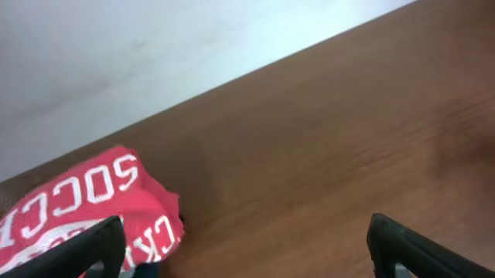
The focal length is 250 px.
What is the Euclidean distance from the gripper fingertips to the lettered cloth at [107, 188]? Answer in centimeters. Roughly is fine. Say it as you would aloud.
twenty-seven centimetres
